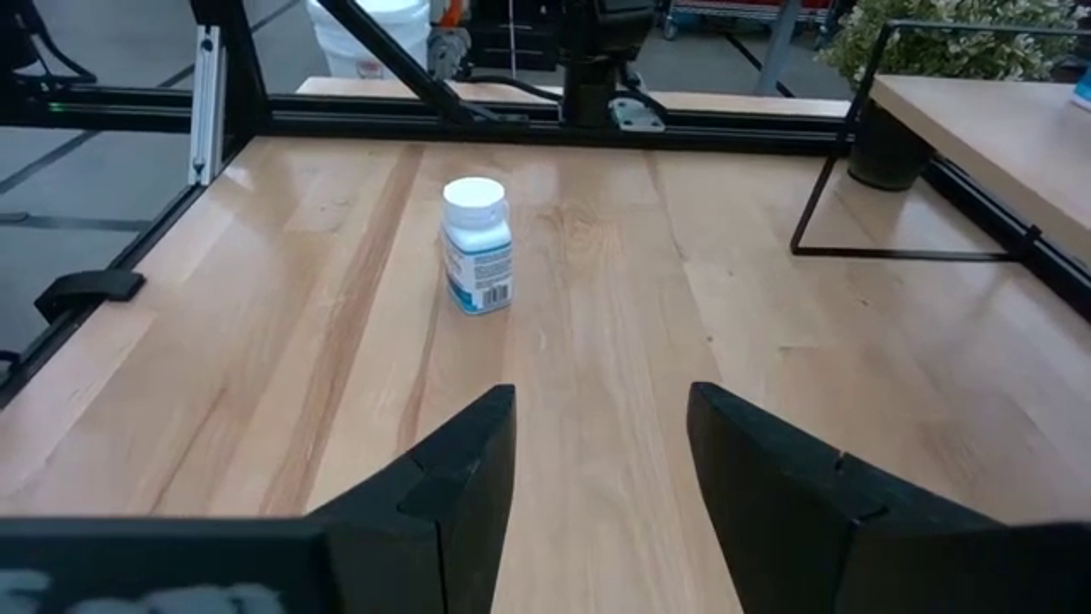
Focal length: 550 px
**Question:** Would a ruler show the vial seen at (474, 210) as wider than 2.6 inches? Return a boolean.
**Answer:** False

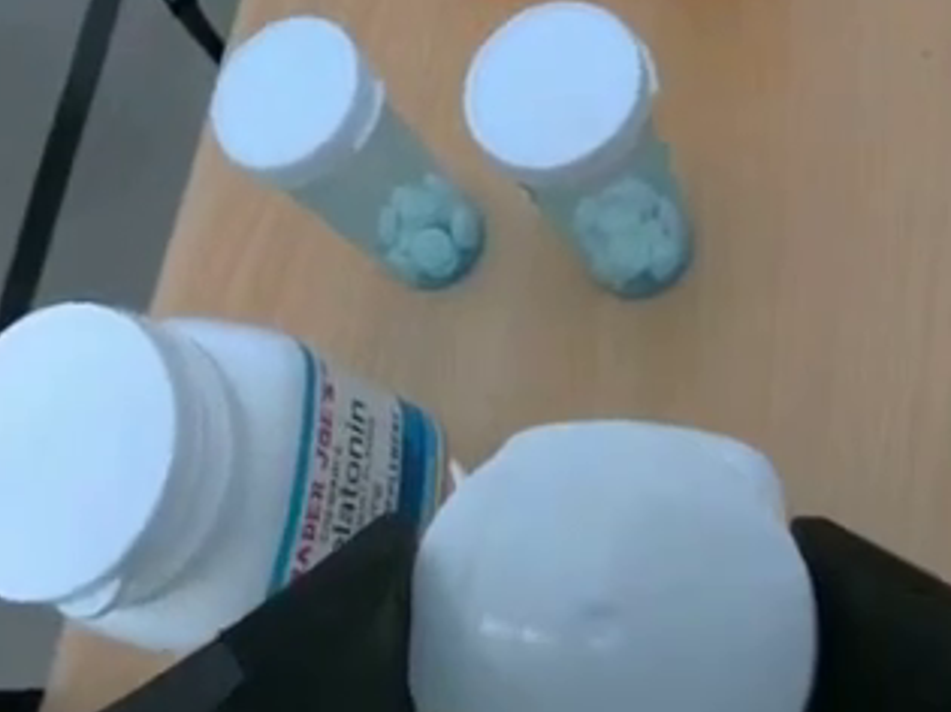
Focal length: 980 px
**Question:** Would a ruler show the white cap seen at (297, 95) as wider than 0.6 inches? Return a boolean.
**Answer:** True

